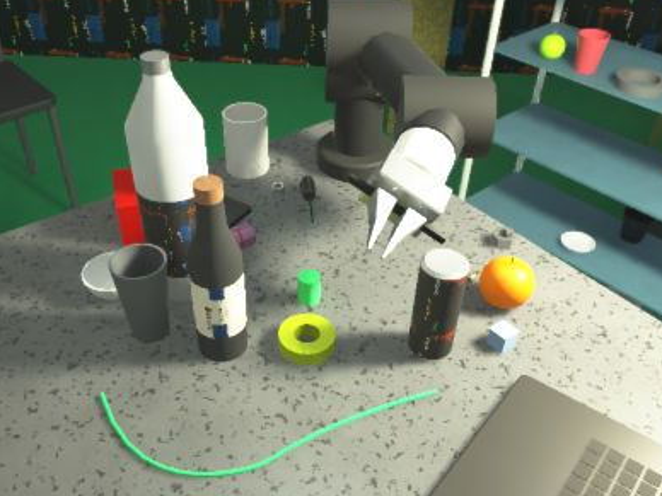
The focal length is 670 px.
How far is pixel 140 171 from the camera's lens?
75.9 cm

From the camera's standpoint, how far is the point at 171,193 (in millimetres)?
770

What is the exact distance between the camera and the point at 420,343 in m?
0.789

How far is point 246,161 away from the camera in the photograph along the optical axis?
1.092 m

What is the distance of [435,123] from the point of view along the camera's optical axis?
811 millimetres

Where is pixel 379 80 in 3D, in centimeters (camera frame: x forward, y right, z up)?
(89.8, 6.3, 21.8)

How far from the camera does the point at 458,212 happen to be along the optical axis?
105.4 cm

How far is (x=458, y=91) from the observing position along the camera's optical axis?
83.6 cm

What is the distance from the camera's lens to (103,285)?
0.884 metres

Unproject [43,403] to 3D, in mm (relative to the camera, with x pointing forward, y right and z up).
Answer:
(730, -321, -173)

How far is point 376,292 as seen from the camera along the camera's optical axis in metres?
0.899
